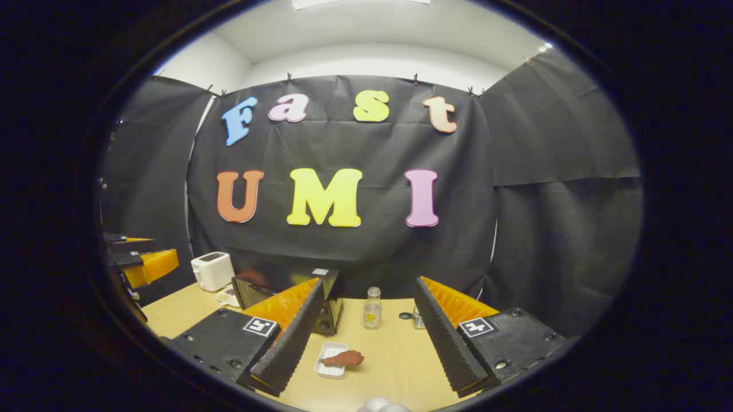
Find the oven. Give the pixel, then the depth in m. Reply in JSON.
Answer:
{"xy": [329, 303], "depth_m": 0.441}

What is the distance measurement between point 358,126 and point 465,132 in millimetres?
597

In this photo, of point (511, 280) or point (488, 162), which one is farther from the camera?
point (488, 162)

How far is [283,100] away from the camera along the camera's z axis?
804 millimetres

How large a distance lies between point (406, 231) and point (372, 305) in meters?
0.438

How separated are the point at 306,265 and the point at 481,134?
4.147ft

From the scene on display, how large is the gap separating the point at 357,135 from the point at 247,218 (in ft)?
2.446

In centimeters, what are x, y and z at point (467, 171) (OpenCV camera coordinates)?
(52.6, -23.1, 84.8)

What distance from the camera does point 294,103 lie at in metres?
0.815

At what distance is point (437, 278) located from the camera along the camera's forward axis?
2.736ft

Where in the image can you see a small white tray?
(327, 366)

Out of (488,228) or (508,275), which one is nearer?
(508,275)

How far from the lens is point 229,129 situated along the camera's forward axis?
757 mm

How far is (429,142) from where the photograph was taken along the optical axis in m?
0.856

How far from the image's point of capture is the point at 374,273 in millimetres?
834

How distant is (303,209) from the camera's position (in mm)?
840

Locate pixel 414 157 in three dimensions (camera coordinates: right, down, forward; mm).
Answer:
(234, -297, 854)

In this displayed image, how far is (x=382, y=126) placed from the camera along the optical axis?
0.852 meters
